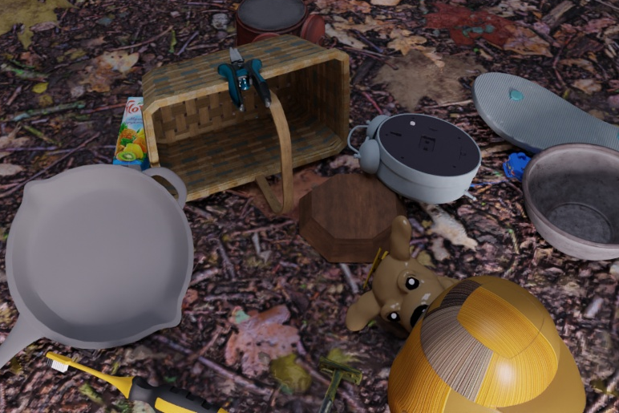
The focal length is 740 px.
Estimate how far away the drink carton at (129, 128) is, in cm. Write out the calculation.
Endpoints: (141, 96), (129, 166)
Actual span ≈ 9.0 cm
Span in pixels = √((141 − 129)² + (166 − 96)²) = 71 px
Distance = focal length × actual span / span in pixels = 740 × 9.0 / 71 = 93.8 cm
